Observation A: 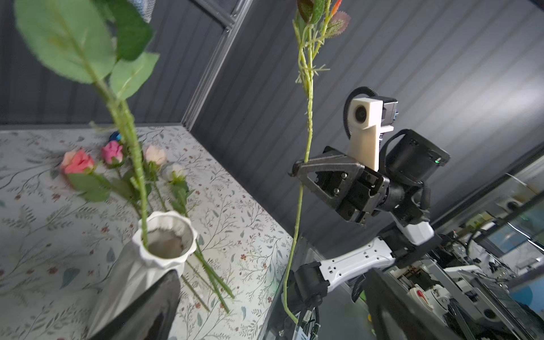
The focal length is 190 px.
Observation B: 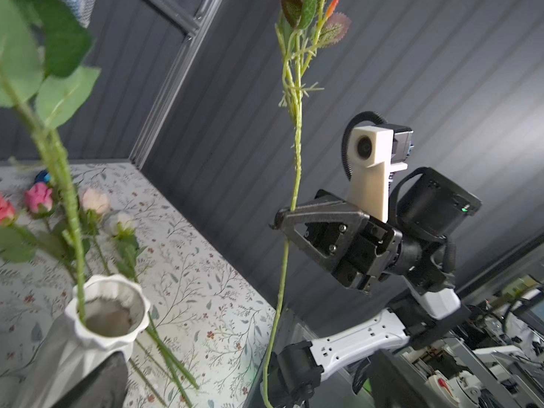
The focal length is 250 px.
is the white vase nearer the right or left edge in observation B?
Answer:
Left
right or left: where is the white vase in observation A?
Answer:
Left
